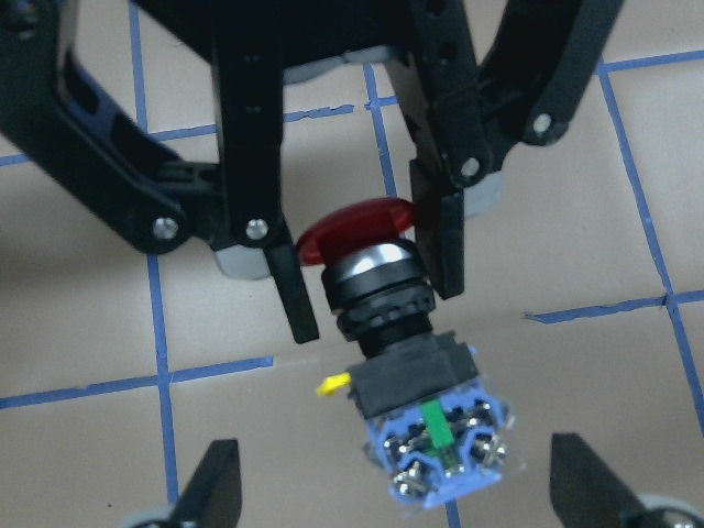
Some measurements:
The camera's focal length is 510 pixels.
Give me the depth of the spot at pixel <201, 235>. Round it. 15 cm.
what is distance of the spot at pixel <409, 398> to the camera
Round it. 17 cm.
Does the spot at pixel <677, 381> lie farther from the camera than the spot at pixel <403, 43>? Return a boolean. True
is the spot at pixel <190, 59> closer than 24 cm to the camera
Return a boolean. False
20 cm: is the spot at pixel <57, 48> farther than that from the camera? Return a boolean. False
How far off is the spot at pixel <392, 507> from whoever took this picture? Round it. 44 cm.
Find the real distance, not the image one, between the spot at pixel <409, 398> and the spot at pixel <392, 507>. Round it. 32 cm.
